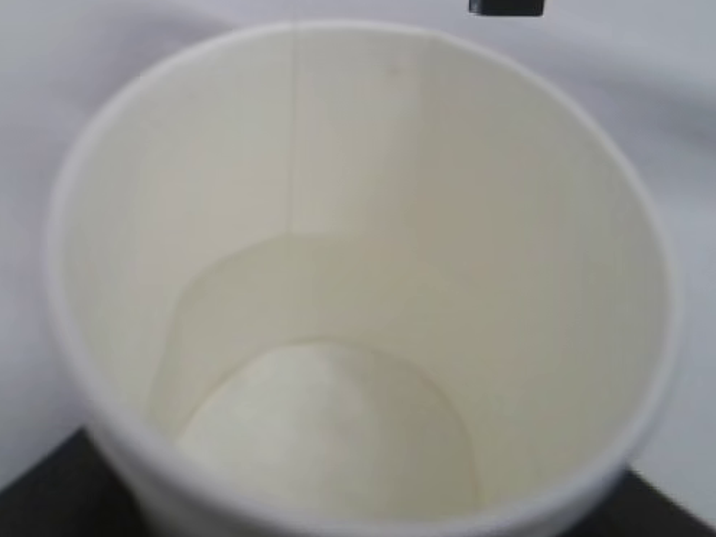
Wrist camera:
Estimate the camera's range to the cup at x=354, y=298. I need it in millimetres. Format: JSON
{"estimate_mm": 144}
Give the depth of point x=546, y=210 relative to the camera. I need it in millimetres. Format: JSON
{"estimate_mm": 106}
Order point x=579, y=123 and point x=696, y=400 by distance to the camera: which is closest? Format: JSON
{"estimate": "point x=579, y=123"}
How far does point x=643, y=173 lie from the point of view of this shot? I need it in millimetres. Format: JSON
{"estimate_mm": 288}
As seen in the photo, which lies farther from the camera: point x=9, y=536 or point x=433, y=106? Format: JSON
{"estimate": "point x=433, y=106"}
